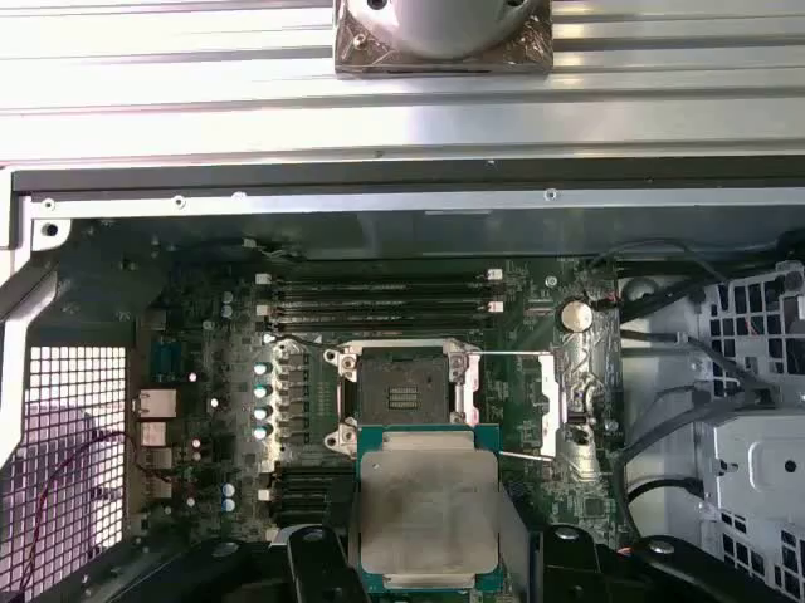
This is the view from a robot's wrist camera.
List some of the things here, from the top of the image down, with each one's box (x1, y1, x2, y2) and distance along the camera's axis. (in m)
1. black cable: [172, 236, 298, 260]; 0.305 m
2. black cable: [586, 237, 730, 281]; 0.303 m
3. black cable: [615, 254, 777, 280]; 0.343 m
4. green computer motherboard: [141, 259, 625, 548]; 0.330 m
5. black cable: [620, 329, 775, 391]; 0.288 m
6. black cable: [611, 393, 748, 538]; 0.253 m
7. black cable: [628, 477, 704, 504]; 0.321 m

